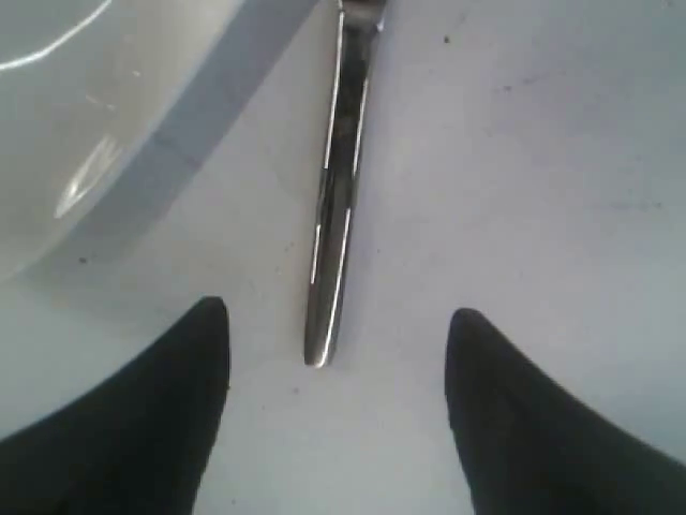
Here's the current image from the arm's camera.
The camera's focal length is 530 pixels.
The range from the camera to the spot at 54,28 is 13.3 cm.
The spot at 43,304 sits 16.5 cm from the camera.
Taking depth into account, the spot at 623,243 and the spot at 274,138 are 10.7 cm apart.
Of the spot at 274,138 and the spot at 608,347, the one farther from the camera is the spot at 608,347.
